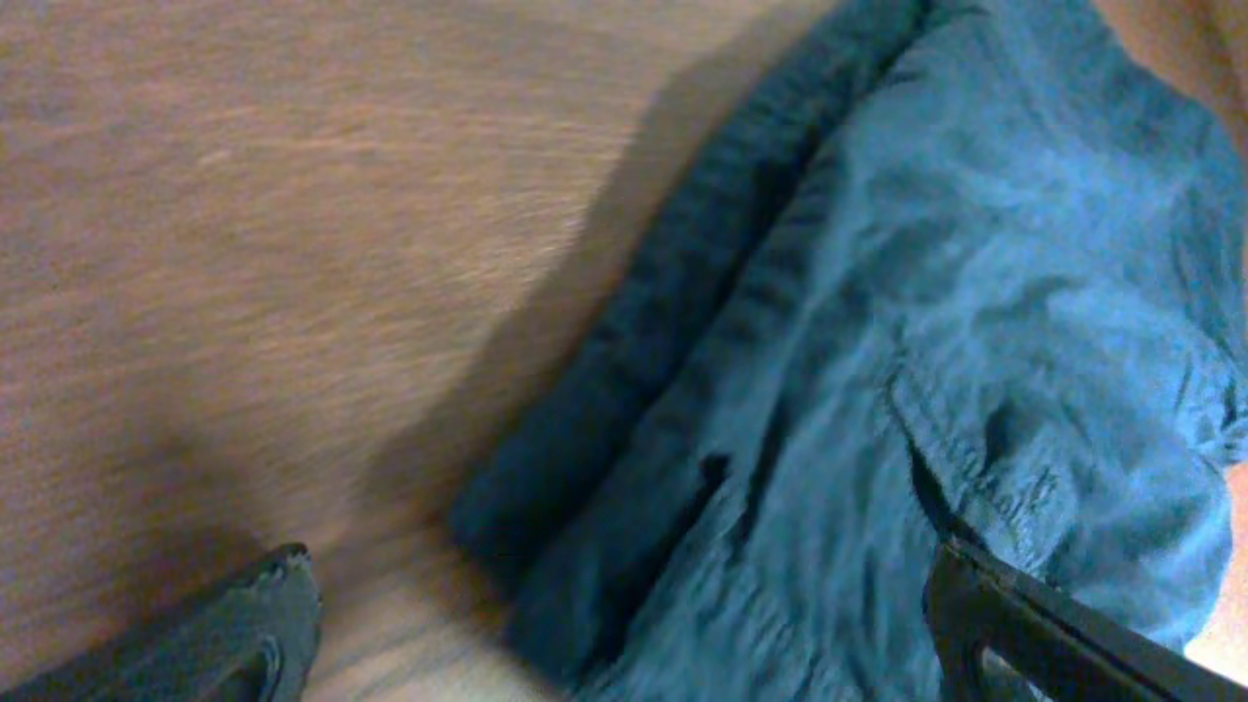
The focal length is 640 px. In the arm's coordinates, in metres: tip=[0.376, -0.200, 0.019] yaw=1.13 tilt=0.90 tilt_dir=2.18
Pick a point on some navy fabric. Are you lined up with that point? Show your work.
Navy fabric: pixel (911, 350)
Spot straight below the gripper: (542, 569)
Gap right in the picture ≈ 0.102 m
Gap up in the picture ≈ 0.056 m
Picture right, in the arm's axes = (cos(yaw), sin(yaw)) = (cos(1.13), sin(1.13)) = (0.427, 0.904)
Picture up, in the arm's axes = (-sin(yaw), cos(yaw)) = (-0.904, 0.427)
Move = gap right × picture right + gap up × picture up = 0.102 × (0.427, 0.904) + 0.056 × (-0.904, 0.427) = (-0.007, 0.116) m
New position = tip + move = (0.376, -0.200) + (-0.007, 0.116) = (0.369, -0.084) m
Length of the move = √((-0.007)² + 0.116²) = 0.116 m
Lined up (within 0.02 m)? 0.116 ≥ 0.02, so no
